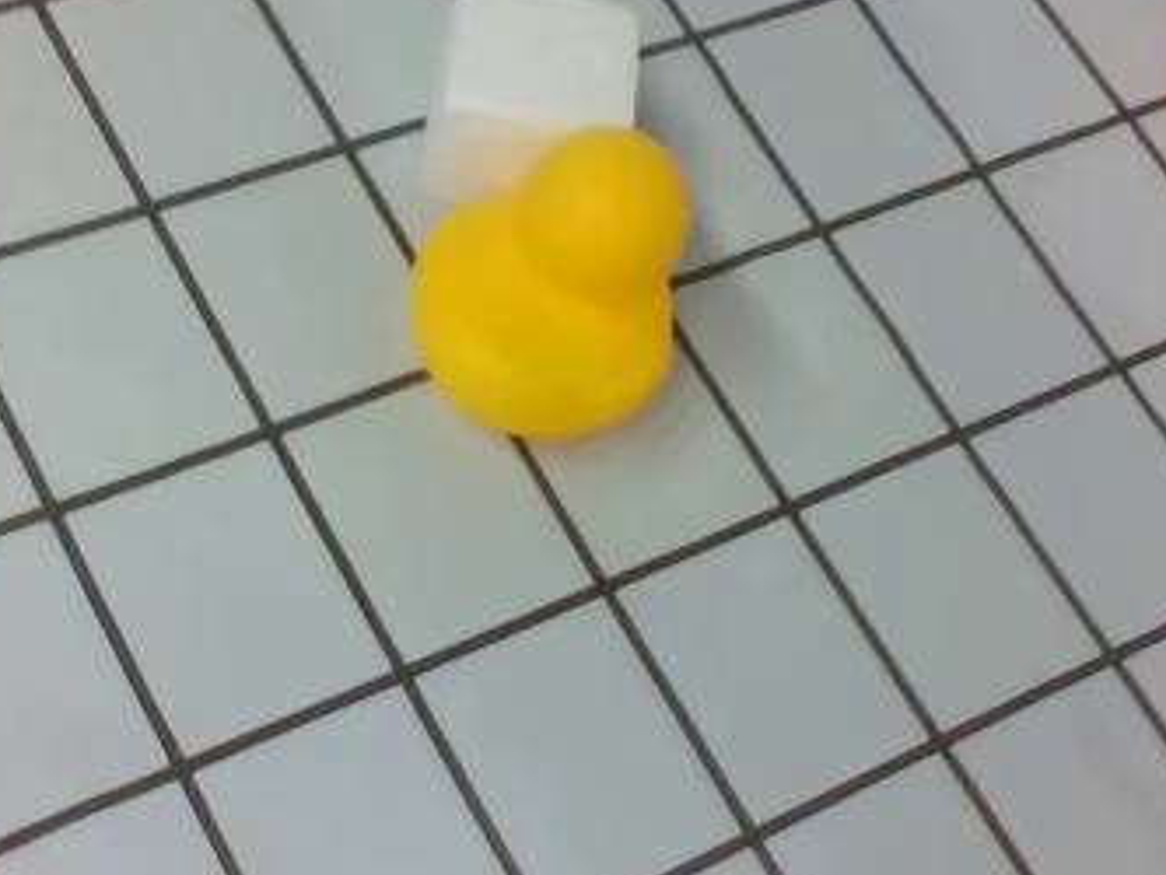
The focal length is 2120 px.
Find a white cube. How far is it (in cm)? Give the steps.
Location: (526, 78)
Opposite edges: (437, 84), (635, 114)
Apparent size = √((635 - 437)² + (114 - 84)²) = 200 px
Actual size ≈ 3.4 cm
Depth = focal length × actual size / apparent size = 2120 × 3.4 / 200 = 36.0 cm
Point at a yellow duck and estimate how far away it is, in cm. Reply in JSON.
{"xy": [551, 299], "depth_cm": 34.7}
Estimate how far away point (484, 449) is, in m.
0.36
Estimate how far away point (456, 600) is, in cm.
34.3
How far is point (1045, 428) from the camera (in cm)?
38.8
